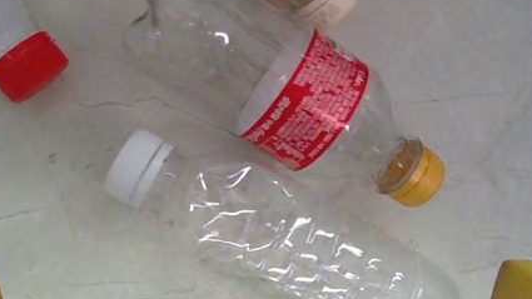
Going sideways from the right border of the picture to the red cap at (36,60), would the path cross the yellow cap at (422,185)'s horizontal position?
Yes
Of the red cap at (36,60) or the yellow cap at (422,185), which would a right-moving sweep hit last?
The yellow cap
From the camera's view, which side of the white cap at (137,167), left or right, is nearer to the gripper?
Right
